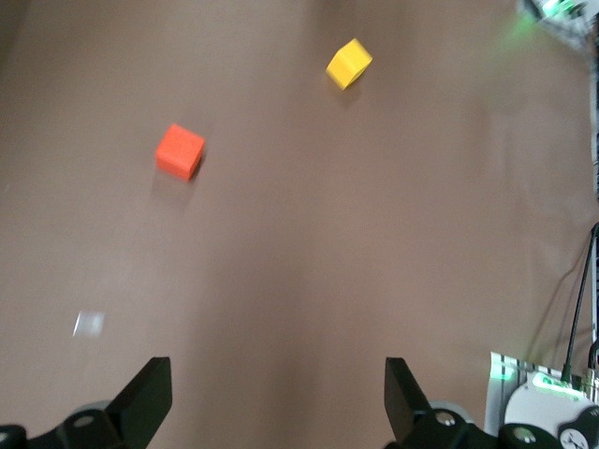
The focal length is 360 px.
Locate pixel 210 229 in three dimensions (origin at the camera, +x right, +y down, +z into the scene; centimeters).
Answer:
(-13.4, 0.2, 52.6)

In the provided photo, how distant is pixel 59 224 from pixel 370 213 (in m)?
0.46

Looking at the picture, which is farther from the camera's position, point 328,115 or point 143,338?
point 328,115

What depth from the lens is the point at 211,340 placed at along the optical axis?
0.49m

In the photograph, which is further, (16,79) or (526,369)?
(526,369)

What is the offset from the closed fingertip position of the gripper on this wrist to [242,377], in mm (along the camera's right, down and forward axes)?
(-72, 143, 334)

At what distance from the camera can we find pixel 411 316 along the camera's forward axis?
0.61 meters

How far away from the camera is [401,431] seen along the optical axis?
12.1 cm

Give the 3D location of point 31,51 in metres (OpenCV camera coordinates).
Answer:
(-0.370, -0.241, 0.491)

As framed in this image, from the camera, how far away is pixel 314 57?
652 millimetres

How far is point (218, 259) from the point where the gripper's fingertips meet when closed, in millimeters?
374

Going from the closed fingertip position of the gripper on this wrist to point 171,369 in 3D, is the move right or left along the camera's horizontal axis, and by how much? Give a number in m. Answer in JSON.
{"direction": "left", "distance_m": 0.161}

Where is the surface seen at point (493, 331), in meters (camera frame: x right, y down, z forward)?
(0.353, 0.190, 0.665)

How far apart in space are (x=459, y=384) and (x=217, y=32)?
2.363 feet

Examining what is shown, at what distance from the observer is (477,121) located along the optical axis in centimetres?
76.5

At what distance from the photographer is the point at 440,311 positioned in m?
0.63

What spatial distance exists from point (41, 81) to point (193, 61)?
8.25 inches

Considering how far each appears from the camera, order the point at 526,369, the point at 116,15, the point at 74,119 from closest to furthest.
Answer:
the point at 74,119 → the point at 116,15 → the point at 526,369

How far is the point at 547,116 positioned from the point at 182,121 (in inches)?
32.58

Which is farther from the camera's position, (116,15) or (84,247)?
(116,15)

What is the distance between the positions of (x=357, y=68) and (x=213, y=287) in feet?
1.41

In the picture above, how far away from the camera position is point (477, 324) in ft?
2.15

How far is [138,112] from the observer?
525mm

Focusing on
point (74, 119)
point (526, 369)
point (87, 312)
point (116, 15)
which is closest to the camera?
point (87, 312)

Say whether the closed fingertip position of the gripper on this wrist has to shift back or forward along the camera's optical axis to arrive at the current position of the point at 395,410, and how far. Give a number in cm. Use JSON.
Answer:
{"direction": "back", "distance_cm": 3.1}

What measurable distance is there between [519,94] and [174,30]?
0.75 meters

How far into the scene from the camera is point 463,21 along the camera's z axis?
0.81 meters
